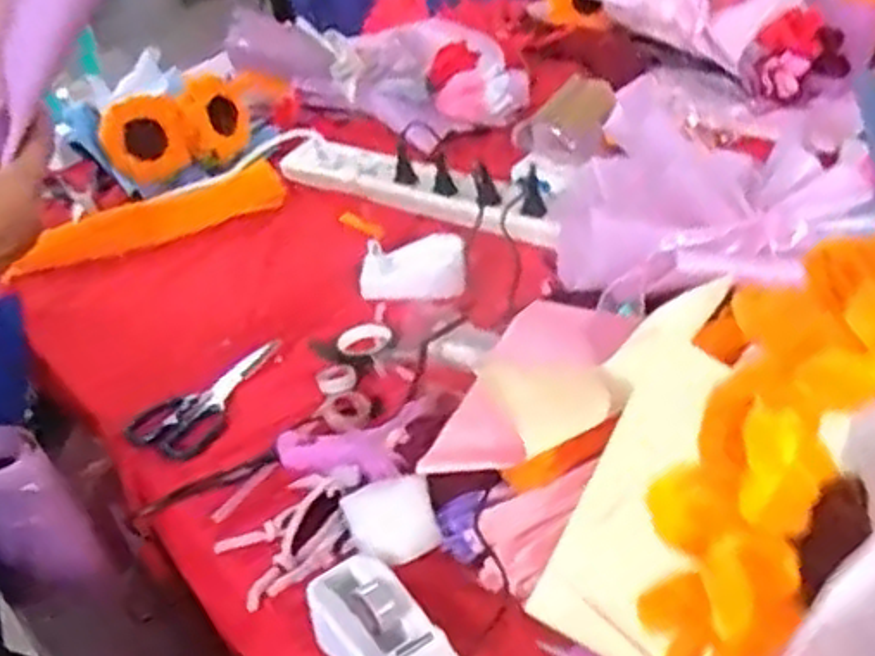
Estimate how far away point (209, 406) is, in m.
0.858
